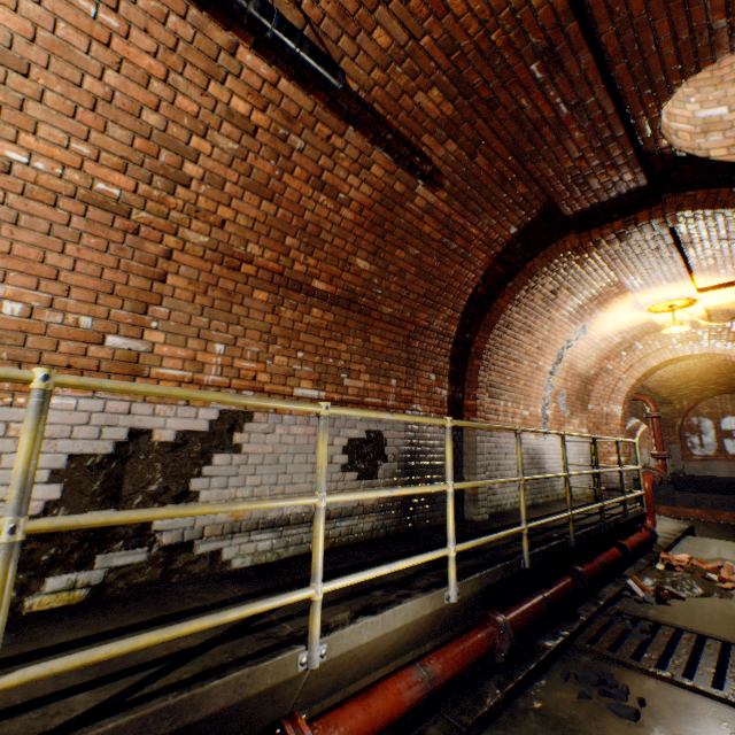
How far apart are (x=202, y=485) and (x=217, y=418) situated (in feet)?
1.75

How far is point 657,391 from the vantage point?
16.3 metres

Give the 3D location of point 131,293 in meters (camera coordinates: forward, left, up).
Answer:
(2.72, 1.75, 0.55)

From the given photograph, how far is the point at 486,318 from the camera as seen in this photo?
221 inches

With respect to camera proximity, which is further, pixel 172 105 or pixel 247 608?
pixel 172 105

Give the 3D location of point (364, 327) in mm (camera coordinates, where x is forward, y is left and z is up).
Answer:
(4254, 33, 459)

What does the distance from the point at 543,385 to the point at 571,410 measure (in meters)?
1.79

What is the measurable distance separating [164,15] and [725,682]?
6627mm

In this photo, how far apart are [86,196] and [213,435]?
6.25 ft

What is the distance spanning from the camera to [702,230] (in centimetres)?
471

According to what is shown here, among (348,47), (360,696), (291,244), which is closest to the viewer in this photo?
(360,696)

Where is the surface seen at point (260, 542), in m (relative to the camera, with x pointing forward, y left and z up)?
(3.21, 0.94, -1.53)

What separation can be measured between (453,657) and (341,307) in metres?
3.20

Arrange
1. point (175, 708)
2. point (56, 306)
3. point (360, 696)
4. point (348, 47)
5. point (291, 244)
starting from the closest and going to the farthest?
point (175, 708) < point (360, 696) < point (56, 306) < point (348, 47) < point (291, 244)

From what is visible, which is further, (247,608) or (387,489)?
(387,489)

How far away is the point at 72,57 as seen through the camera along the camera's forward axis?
2.17 m

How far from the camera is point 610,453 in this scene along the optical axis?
9250 millimetres

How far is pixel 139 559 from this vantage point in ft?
8.48

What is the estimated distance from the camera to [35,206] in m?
2.32

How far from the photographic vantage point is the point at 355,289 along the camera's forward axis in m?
4.04

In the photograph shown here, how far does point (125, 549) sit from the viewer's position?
255cm

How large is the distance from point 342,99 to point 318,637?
3.63 metres

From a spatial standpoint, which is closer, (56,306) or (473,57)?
(56,306)
